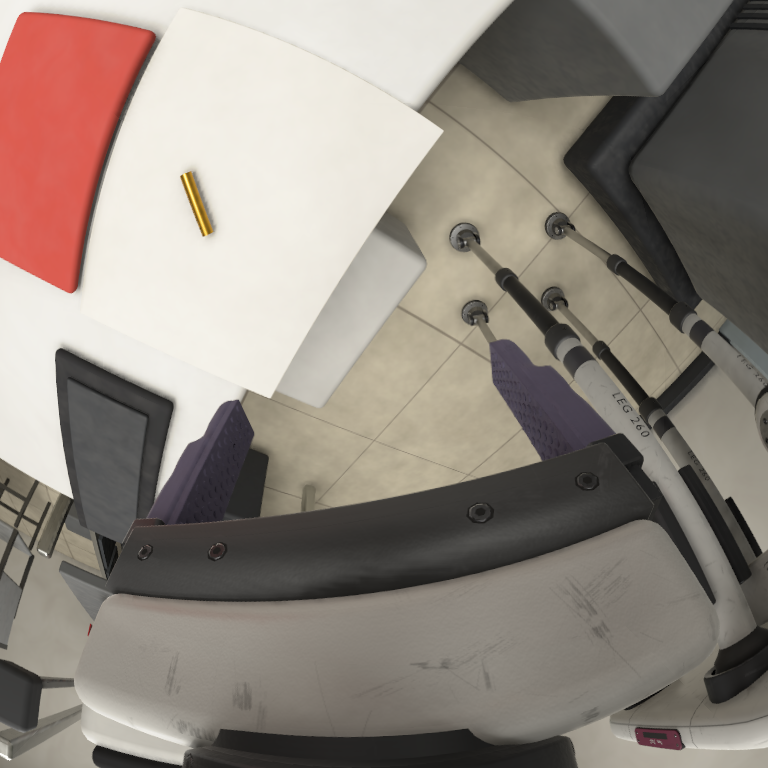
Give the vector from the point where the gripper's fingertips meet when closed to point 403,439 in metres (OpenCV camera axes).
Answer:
(0.097, 0.249, 1.459)

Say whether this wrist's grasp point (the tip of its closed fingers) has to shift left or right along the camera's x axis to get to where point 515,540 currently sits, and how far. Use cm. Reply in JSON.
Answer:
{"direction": "right", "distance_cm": 2.9}

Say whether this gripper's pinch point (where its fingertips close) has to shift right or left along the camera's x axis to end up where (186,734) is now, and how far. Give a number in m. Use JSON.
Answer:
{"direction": "left", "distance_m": 0.020}

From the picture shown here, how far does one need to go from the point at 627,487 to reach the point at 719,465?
6.763 ft

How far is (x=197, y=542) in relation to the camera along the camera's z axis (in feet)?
0.205

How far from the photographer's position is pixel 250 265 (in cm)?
32.6

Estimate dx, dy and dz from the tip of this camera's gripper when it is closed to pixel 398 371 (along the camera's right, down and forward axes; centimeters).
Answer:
(6.4, -5.1, 121.1)

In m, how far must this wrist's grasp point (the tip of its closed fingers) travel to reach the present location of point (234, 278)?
0.255

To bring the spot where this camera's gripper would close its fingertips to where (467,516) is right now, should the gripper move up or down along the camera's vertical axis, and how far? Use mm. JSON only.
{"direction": "down", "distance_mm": 20}

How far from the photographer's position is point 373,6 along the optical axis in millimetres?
180

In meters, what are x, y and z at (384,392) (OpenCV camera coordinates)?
(0.002, 0.034, 1.424)

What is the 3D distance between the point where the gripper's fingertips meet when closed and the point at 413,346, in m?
1.159

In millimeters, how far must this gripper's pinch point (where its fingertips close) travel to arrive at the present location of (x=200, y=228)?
258

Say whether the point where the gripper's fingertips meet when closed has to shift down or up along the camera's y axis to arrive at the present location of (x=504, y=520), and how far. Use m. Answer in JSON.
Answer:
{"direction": "down", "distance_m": 0.020}

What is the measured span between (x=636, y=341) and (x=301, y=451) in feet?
5.421

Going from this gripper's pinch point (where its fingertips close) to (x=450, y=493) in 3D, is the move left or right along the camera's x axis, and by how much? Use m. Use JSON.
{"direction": "right", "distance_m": 0.021}

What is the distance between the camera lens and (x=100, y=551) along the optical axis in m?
1.710

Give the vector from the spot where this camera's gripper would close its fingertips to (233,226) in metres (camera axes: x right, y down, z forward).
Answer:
(-0.135, -0.153, 0.146)

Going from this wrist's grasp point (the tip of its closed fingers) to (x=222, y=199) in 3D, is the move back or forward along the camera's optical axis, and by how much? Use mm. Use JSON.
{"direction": "forward", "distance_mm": 127}

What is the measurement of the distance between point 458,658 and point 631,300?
5.317 ft
